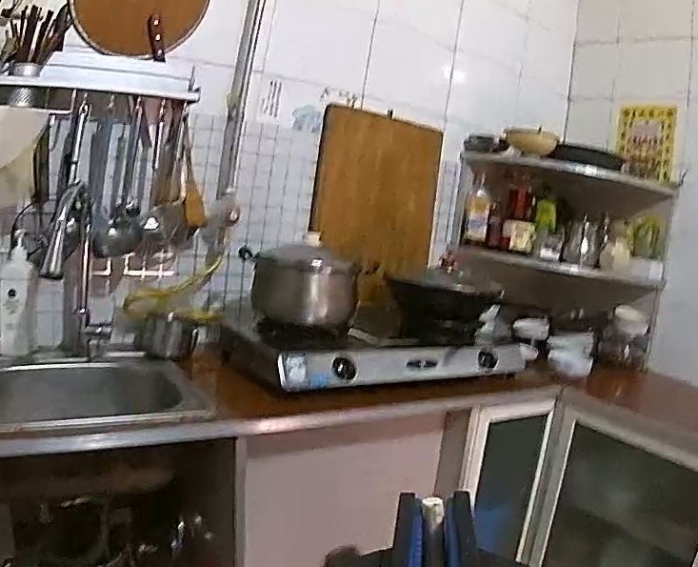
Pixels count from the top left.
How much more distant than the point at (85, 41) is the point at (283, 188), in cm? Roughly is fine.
around 37 centimeters
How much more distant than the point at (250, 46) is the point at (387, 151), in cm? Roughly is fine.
around 28 centimeters
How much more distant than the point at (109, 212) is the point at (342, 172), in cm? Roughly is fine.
around 37 centimeters
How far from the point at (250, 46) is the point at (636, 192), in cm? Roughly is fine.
around 134 centimeters
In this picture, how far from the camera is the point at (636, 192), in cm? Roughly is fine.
around 185 centimeters
